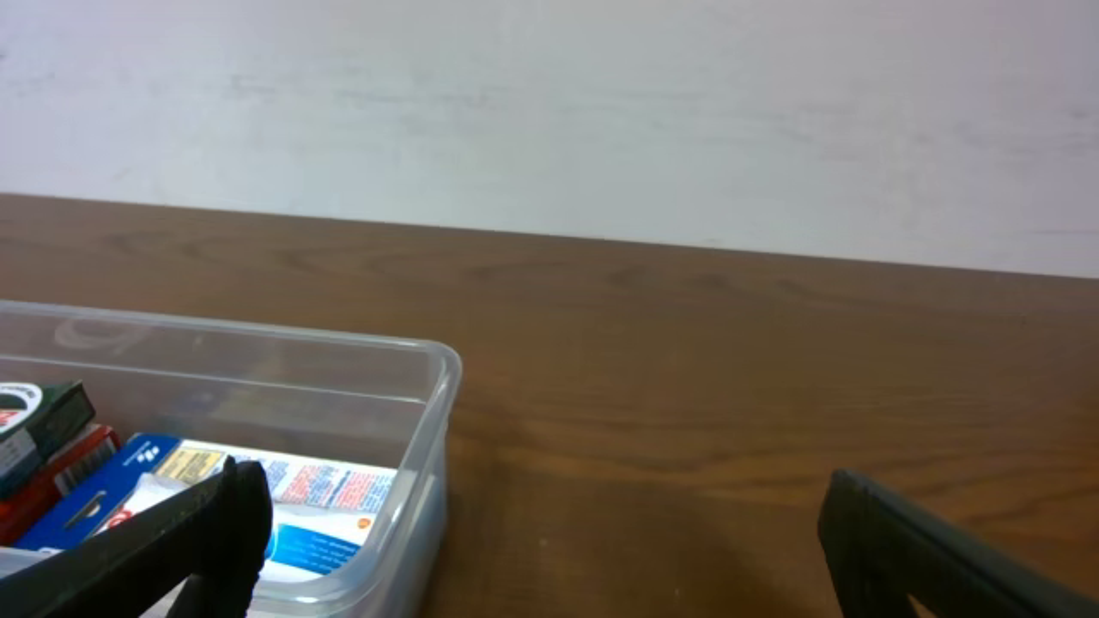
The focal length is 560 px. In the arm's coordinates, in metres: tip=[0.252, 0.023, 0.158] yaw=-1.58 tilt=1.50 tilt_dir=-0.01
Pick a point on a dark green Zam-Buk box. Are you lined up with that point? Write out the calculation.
Dark green Zam-Buk box: at (47, 412)
Spot straight below the gripper: below the picture
Offset right in the picture: about -0.235 m
Offset up in the picture: about 0.135 m
Picture right, in the arm's axes = (cos(yaw), sin(yaw)) = (cos(-1.58), sin(-1.58)) = (-0.009, -1.000)
Picture up, in the arm's axes = (-sin(yaw), cos(yaw)) = (1.000, -0.009)
Move = offset right * picture right + offset up * picture up = -0.235 * (-0.009, -1.000) + 0.135 * (1.000, -0.009) = (0.137, 0.234) m
New position = tip + move = (0.252, 0.023) + (0.137, 0.234) = (0.389, 0.257) m
Length of the move = sqrt(0.137^2 + 0.234^2) = 0.271 m
Lined up (within 0.02 m)? 0.271 >= 0.02, so no
